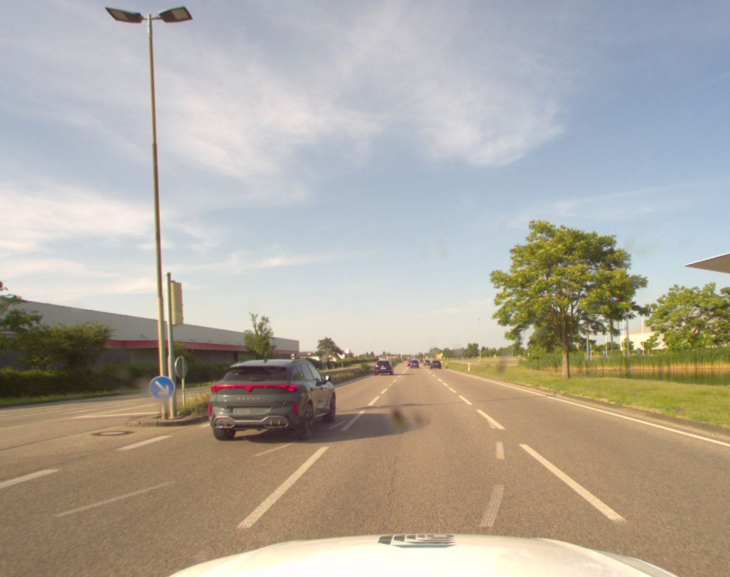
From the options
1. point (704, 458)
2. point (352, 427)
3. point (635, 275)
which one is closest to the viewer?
point (704, 458)

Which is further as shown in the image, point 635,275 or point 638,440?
point 635,275

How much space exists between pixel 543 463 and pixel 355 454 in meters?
3.01

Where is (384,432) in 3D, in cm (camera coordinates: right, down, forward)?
(45, 307, 971)

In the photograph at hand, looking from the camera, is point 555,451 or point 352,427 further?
point 352,427

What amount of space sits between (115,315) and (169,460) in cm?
6339

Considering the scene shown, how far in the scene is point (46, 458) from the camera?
772 cm

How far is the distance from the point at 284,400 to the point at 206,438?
135 centimetres

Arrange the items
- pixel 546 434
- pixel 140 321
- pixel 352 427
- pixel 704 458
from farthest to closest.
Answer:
pixel 140 321, pixel 352 427, pixel 546 434, pixel 704 458

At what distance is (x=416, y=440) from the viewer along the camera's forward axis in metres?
8.51

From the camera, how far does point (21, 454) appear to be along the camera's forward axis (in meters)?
8.18

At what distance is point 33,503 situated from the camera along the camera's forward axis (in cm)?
520

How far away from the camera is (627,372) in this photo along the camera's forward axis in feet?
185

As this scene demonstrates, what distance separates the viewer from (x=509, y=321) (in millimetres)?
33892

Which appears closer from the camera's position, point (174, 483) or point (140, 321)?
point (174, 483)

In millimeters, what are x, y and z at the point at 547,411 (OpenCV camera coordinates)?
(5483, 3574, 12960)

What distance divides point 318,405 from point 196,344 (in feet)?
232

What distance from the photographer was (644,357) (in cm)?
5524

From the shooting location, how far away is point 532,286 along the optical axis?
31525mm

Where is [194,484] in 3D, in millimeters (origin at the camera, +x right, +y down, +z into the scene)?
(-2117, 2433, 5748)

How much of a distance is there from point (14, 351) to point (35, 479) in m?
43.4

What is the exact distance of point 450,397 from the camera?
18.7 metres

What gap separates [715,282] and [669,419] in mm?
63377
